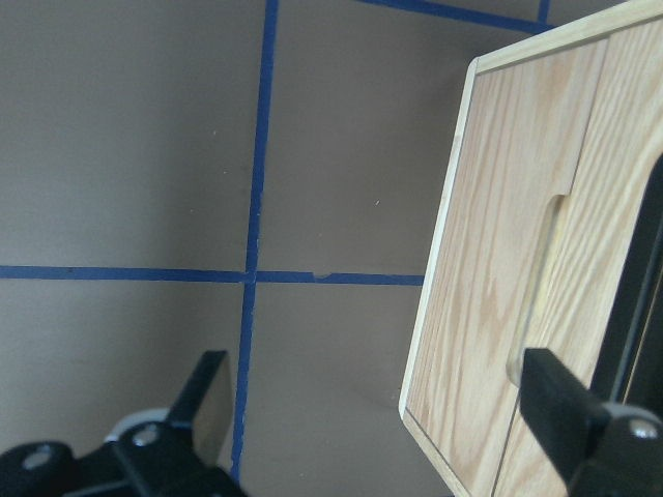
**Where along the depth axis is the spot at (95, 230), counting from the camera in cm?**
37.8 cm.

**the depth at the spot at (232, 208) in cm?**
40.0 cm.

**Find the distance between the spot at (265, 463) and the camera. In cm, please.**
45.4 cm.

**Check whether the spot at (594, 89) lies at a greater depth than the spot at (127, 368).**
No.

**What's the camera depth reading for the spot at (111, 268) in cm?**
38.6 cm.

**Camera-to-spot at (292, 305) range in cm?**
43.0 cm.

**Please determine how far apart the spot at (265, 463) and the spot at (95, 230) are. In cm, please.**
25.9 cm.

